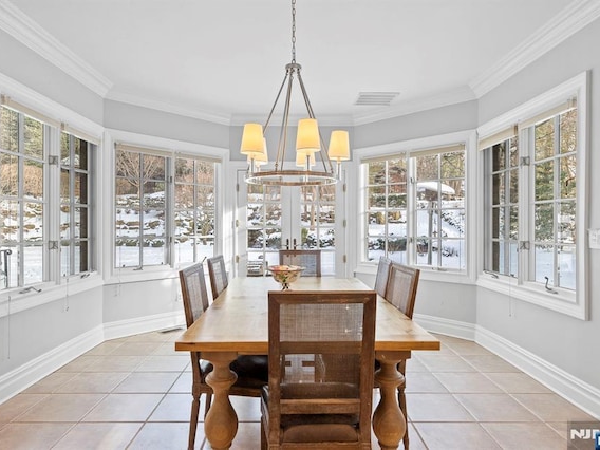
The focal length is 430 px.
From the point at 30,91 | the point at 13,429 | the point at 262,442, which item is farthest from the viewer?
the point at 30,91

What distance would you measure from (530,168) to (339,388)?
2881mm

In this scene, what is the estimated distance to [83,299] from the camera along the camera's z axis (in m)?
4.11

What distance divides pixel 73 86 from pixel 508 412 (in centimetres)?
437

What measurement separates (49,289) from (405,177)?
3829 mm

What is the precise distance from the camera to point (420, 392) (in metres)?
3.12

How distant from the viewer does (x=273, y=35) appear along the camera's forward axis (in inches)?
129

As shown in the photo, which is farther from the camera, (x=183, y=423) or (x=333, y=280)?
(x=333, y=280)

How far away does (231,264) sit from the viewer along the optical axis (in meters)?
5.50

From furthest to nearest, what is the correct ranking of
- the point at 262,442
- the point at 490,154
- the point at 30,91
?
1. the point at 490,154
2. the point at 30,91
3. the point at 262,442

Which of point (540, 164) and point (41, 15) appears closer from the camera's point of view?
point (41, 15)

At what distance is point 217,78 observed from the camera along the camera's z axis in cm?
422

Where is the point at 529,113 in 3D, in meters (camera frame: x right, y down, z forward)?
(1.88, -0.91, 3.54)

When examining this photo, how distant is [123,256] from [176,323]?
1.05 meters

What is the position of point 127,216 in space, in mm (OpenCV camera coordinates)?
(-1904, -99, 4720)

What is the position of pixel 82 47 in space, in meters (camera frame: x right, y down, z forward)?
(-1.78, -1.46, 3.51)

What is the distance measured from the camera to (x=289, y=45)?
3.45 metres

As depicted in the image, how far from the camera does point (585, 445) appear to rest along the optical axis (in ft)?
7.88

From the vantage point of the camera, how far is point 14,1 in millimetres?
2789

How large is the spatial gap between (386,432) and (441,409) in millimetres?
1149

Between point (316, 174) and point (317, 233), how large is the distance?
9.73ft

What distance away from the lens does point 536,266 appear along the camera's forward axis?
3.58 meters

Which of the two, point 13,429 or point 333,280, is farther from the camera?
point 333,280
